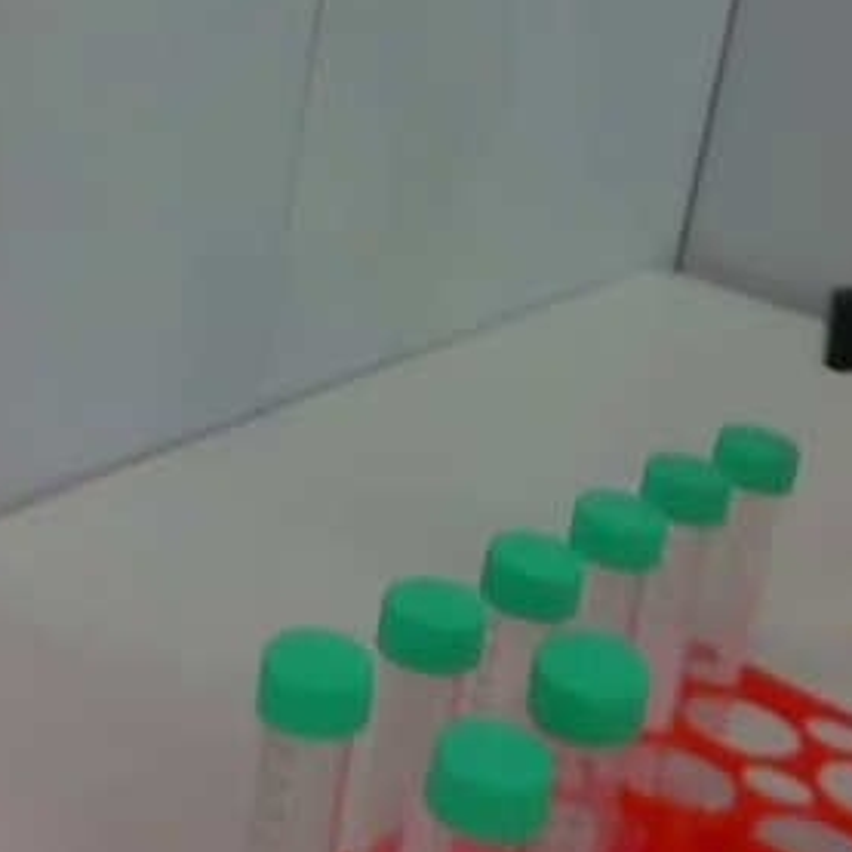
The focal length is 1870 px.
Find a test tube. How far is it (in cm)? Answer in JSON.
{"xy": [318, 675], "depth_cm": 32.2}
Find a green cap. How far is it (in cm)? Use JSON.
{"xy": [487, 795], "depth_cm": 30.1}
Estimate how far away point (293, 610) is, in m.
0.591
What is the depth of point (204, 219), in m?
0.677
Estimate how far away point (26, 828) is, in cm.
46.3
